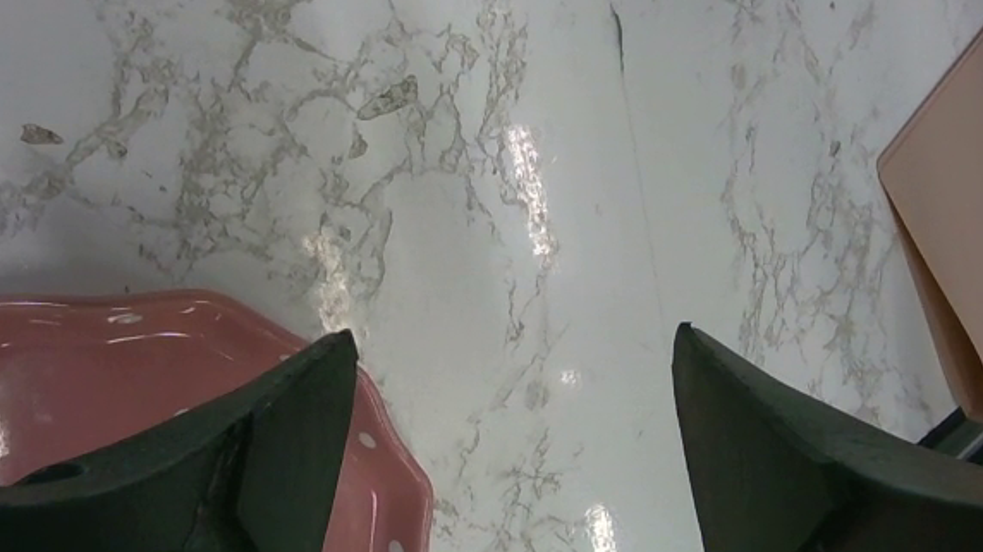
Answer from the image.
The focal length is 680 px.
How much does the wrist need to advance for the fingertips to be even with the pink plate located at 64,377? 0.011 m
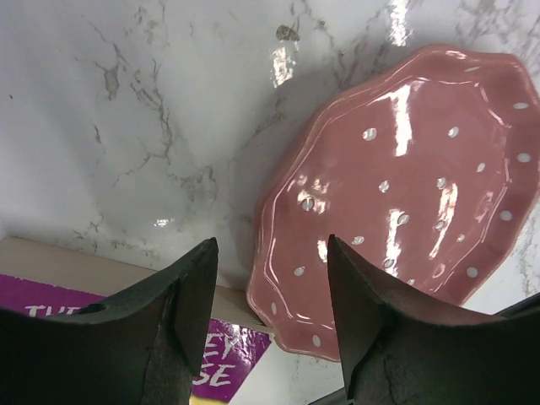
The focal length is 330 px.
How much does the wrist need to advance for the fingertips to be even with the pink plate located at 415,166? 0.052 m
